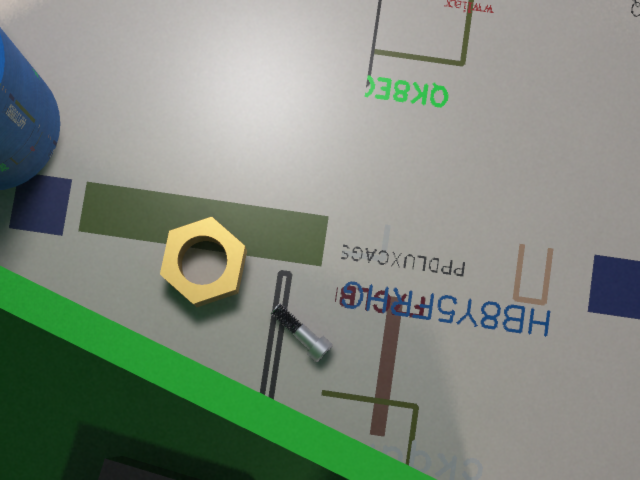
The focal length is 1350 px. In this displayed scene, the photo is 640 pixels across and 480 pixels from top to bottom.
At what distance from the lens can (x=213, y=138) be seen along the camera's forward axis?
2.286 ft

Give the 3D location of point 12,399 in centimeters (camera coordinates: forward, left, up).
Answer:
(67.6, 15.4, -8.0)

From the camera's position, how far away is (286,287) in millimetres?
686

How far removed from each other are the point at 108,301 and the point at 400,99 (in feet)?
0.600

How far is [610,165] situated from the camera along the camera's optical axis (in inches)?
27.33

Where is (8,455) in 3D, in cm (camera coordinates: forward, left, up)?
(67.2, 15.6, -10.8)

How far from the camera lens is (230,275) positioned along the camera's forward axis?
0.666m

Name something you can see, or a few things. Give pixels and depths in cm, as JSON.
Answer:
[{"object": "bolt", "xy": [303, 333], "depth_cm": 67.3}]

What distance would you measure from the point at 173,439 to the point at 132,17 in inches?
8.68

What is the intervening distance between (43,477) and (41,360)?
0.191ft

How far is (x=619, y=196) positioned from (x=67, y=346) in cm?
29.2

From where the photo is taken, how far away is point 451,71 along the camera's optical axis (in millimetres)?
701

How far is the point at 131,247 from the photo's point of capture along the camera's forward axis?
0.689 metres

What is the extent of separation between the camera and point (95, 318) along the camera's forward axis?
1.521 ft

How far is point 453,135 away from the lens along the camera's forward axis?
69.7 cm
